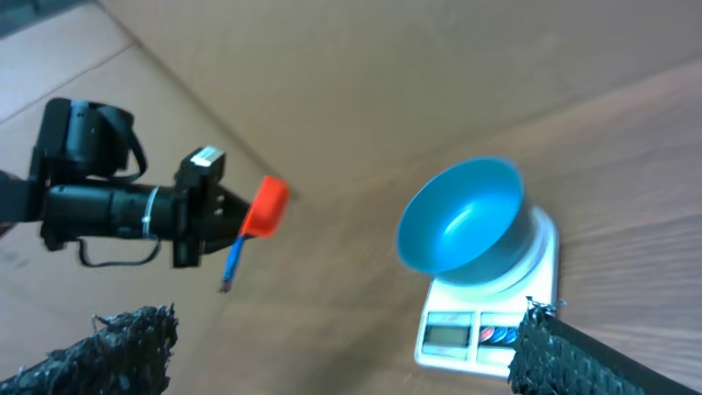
Bucketing x into two bins where bin 0 is the left half, which does the blue bowl at (466, 232) fall in, column 0 or column 1?
A. column 0
B. column 1
B

Could the gripper sweep through the whole right half of the photo and hit the blue bowl at (466, 232)?
A. no
B. yes
B

Placing a thin print of this photo face up on a lightbox and looking down, which side would the white scale at (472, 314) appear on: right or left?
A. left
B. right
B

